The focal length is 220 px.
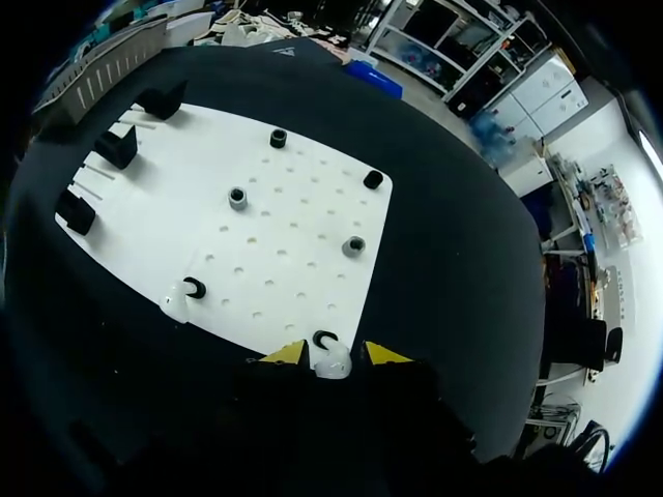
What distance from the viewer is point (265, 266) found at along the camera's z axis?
12.5 cm

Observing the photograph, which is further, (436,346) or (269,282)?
(436,346)

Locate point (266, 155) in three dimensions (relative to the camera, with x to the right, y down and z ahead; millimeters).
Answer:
(-51, -77, 143)

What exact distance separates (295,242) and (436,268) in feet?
0.398

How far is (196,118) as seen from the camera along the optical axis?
13.2 cm

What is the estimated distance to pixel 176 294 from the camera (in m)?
0.077

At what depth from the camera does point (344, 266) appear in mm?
141

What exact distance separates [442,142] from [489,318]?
9.22 inches

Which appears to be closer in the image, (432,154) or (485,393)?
(485,393)

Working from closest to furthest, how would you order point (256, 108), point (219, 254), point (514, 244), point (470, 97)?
1. point (219, 254)
2. point (256, 108)
3. point (514, 244)
4. point (470, 97)

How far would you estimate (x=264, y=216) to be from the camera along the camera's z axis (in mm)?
132

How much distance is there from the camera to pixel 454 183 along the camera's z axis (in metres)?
0.223

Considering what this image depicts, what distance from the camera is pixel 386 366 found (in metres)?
0.096

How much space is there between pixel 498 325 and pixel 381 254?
0.575ft

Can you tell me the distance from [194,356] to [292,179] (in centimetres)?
13.5

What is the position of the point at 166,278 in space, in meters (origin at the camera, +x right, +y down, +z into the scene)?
(-0.103, 0.011, 0.103)

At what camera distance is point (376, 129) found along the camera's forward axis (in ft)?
0.664

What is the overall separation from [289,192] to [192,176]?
74 mm

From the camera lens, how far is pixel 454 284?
0.179 meters

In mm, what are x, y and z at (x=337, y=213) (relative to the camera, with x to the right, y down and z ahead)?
(1, -32, 149)

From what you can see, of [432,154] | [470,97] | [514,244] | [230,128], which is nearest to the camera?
[230,128]

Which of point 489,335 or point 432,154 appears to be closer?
point 489,335

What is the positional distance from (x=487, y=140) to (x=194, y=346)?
2921mm
